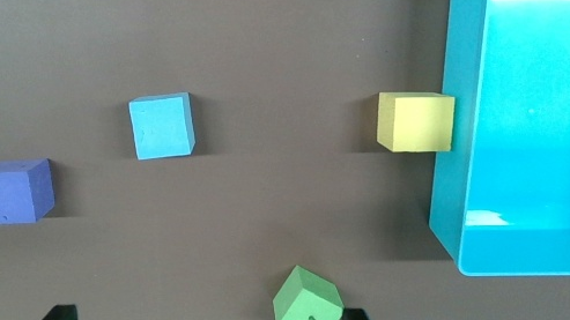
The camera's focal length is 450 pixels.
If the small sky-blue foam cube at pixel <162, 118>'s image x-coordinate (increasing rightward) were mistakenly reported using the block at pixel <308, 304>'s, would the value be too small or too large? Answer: too large
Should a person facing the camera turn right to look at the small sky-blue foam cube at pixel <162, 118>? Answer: yes
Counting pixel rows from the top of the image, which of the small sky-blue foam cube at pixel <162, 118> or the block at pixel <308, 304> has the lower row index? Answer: the small sky-blue foam cube
